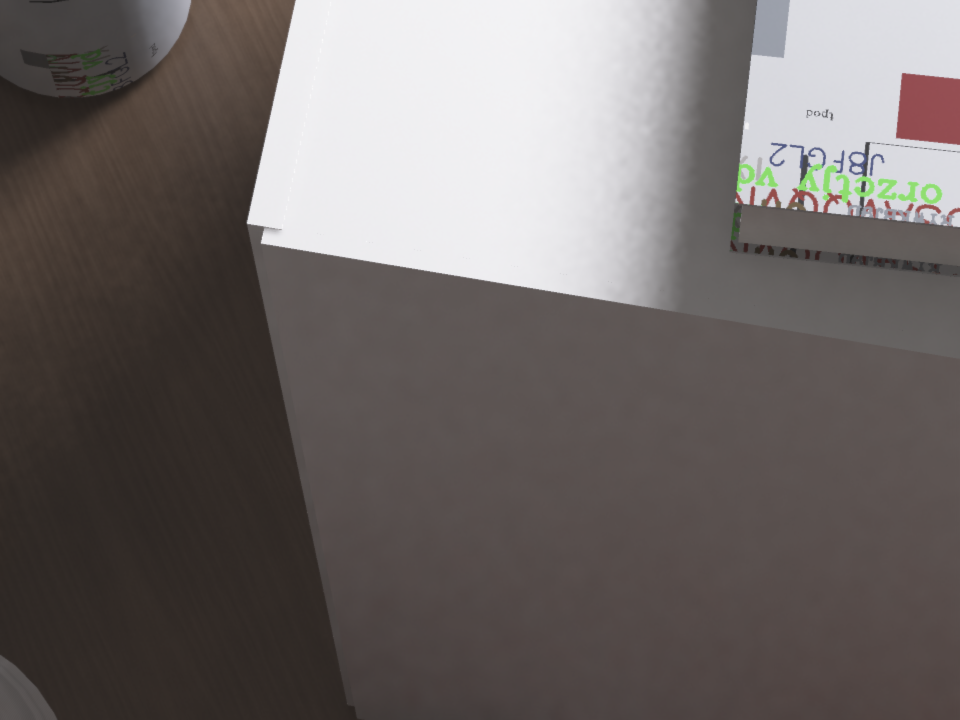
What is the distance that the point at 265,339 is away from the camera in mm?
1172

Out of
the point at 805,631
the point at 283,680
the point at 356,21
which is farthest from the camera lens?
the point at 283,680

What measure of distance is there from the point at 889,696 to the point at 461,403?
212 mm

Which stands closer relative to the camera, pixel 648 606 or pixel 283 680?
pixel 648 606

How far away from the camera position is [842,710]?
1021 mm

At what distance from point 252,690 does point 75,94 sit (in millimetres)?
199

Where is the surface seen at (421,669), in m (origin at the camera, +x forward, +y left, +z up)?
(1.063, 0.016, -0.086)

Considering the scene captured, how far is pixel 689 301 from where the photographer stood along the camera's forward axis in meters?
0.759

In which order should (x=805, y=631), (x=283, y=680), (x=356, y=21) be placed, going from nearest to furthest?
1. (x=356, y=21)
2. (x=805, y=631)
3. (x=283, y=680)

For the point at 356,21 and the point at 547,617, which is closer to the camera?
the point at 356,21

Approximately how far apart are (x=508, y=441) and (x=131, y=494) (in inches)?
12.65

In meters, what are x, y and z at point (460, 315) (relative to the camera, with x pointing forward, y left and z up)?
(0.783, 0.004, 0.009)

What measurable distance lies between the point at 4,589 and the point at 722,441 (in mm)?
378

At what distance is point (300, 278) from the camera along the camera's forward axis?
2.559 feet

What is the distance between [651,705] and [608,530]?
15.9 cm

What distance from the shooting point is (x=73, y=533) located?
3.781 feet

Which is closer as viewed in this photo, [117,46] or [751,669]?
[751,669]

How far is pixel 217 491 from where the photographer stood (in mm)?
1156

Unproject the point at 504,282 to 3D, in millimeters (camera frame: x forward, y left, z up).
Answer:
(761, -5, 15)

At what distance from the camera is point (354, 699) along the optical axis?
1.110m

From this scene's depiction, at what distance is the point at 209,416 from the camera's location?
116.4cm

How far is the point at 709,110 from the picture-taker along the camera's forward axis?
0.773 m

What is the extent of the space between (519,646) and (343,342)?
22.6 centimetres
